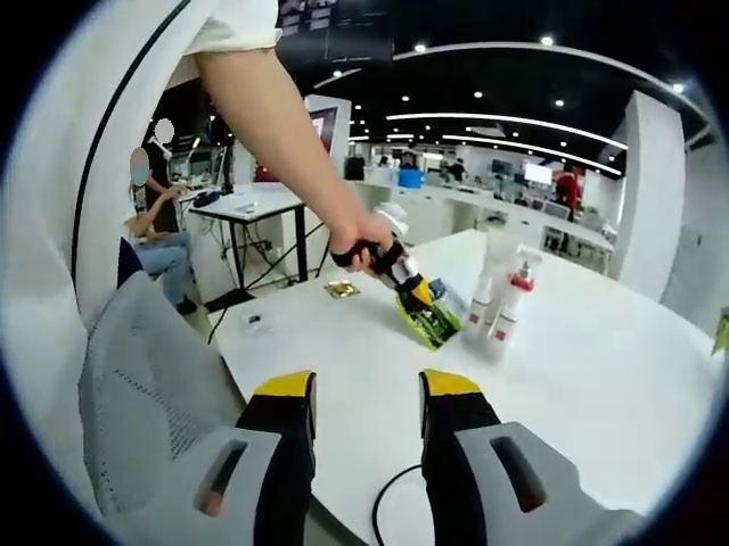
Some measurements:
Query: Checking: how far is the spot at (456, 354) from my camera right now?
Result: about 13.3 inches
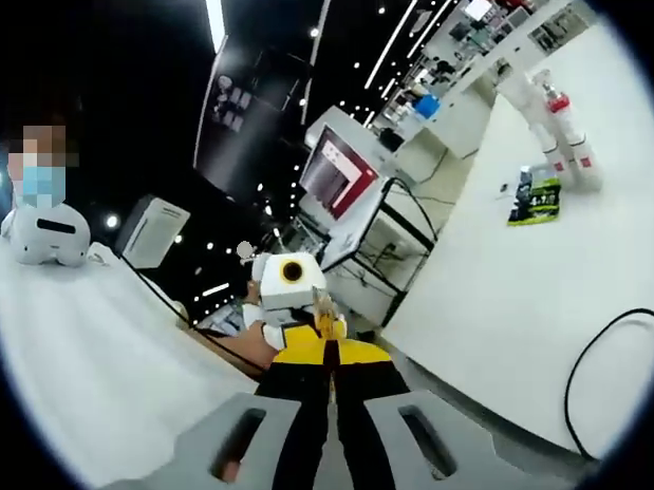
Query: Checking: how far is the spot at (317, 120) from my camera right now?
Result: about 172.9 inches
